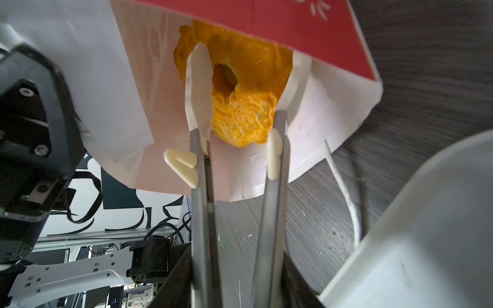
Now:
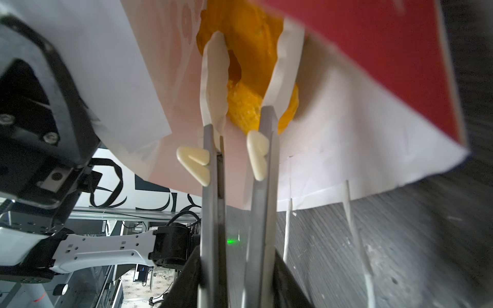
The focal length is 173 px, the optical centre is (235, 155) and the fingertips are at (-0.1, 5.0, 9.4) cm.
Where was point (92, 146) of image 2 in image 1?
[80, 156]
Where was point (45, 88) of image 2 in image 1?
[45, 104]
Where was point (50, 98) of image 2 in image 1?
[49, 113]
